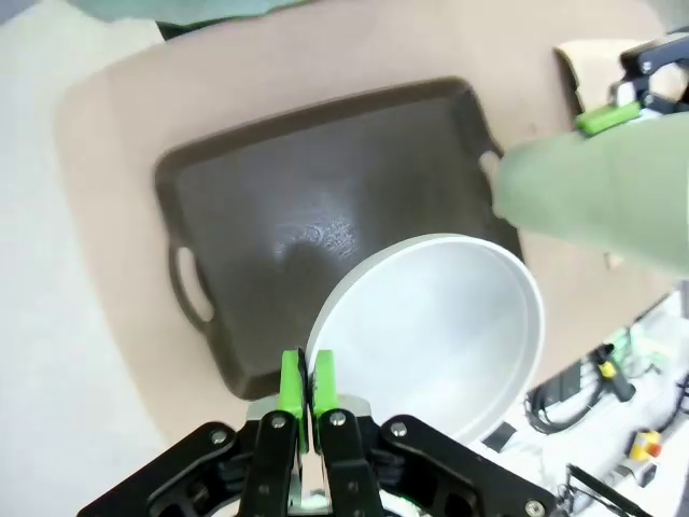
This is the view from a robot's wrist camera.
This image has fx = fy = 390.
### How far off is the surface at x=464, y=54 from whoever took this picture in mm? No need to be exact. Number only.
456

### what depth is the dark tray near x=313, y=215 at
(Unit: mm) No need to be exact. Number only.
434

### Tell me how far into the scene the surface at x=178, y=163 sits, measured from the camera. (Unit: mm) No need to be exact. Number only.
395

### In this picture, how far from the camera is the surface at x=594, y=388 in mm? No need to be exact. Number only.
712

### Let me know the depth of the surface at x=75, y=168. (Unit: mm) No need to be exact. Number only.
384

